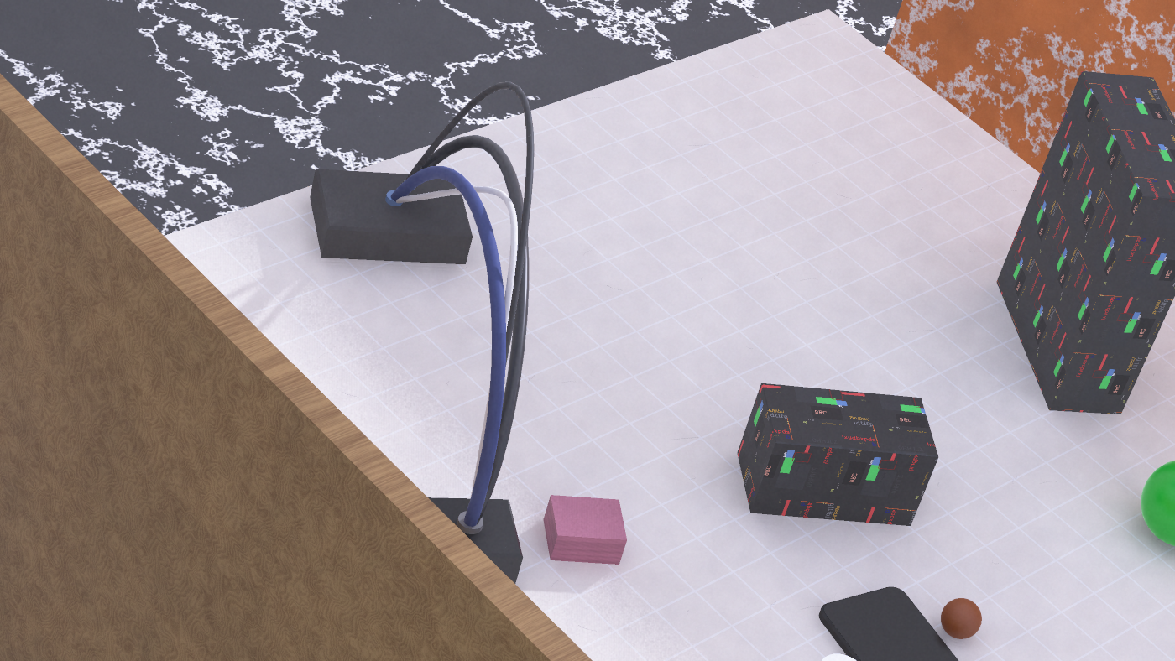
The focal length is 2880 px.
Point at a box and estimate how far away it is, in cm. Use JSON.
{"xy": [836, 455], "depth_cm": 206.6}
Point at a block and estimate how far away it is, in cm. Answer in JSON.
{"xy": [585, 529], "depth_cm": 200.8}
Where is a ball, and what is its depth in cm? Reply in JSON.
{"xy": [961, 618], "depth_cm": 202.4}
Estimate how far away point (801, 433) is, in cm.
206.5
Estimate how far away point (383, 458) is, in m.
1.598
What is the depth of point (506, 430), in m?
1.944
